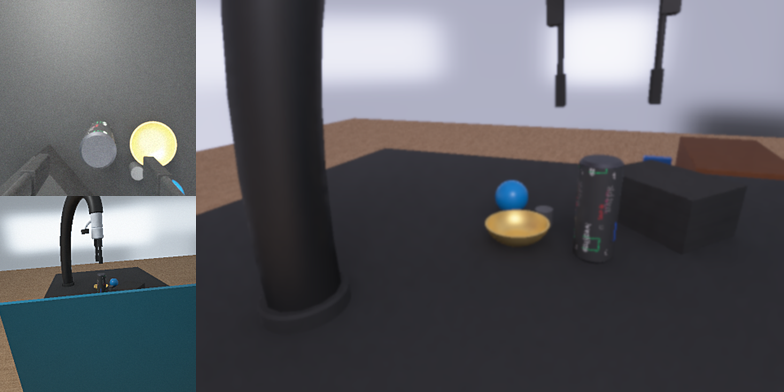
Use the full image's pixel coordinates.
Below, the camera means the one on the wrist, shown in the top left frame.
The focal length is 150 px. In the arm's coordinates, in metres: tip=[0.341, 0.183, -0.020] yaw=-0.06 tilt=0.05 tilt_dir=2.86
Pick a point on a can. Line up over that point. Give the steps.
Can: at (98, 146)
Spot straight below the gripper: (98, 146)
Gap right in the picture ~ -0.001 m
Gap up in the picture ~ 0.000 m
Picture right, in the arm's axes = (cos(yaw), sin(yaw)) = (cos(-0.06), sin(-0.06)) = (0.998, -0.060)
Picture up, in the arm's axes = (-sin(yaw), cos(yaw)) = (0.060, 0.998)
Move = gap right * picture right + gap up * picture up = -0.001 * (0.998, -0.060) + 0.000 * (0.060, 0.998) = (-0.001, 0.000) m
New position = tip + move = (0.341, 0.183) + (-0.001, 0.000) = (0.340, 0.183) m
Distance to move = sqrt((-0.001)**2 + 0.000**2) = 0.001 m
Lined up to begin with (within 0.02 m)? 0.001 < 0.02, so yes
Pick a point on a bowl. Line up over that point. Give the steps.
Bowl: at (153, 142)
Spot straight below the gripper: (98, 146)
Gap right in the picture ~ 0.116 m
Gap up in the picture ~ -0.025 m (measured in the arm's xy plane; from this camera angle, the point appears above the landing spot)
Picture right, in the arm's axes = (cos(yaw), sin(yaw)) = (cos(-0.06), sin(-0.06)) = (0.998, -0.060)
Picture up, in the arm's axes = (-sin(yaw), cos(yaw)) = (0.060, 0.998)
Move = gap right * picture right + gap up * picture up = 0.116 * (0.998, -0.060) + (-0.025) * (0.060, 0.998) = (0.114, -0.032) m
New position = tip + move = (0.341, 0.183) + (0.114, -0.032) = (0.455, 0.151) m
Distance to move = sqrt(0.114**2 + (-0.032)**2) = 0.118 m
Lined up to begin with (within 0.02 m)? 0.118 >= 0.02, so no
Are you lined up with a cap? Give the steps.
Cap: at (136, 170)
Spot straight below the gripper: (98, 146)
Gap right in the picture ~ 0.074 m
Gap up in the picture ~ -0.078 m
Picture right, in the arm's axes = (cos(yaw), sin(yaw)) = (cos(-0.06), sin(-0.06)) = (0.998, -0.060)
Picture up, in the arm's axes = (-sin(yaw), cos(yaw)) = (0.060, 0.998)
Move = gap right * picture right + gap up * picture up = 0.074 * (0.998, -0.060) + (-0.078) * (0.060, 0.998) = (0.069, -0.082) m
New position = tip + move = (0.341, 0.183) + (0.069, -0.082) = (0.410, 0.101) m
Distance to move = sqrt(0.069**2 + (-0.082)**2) = 0.107 m
Lined up (within 0.02 m)? 0.107 >= 0.02, so no
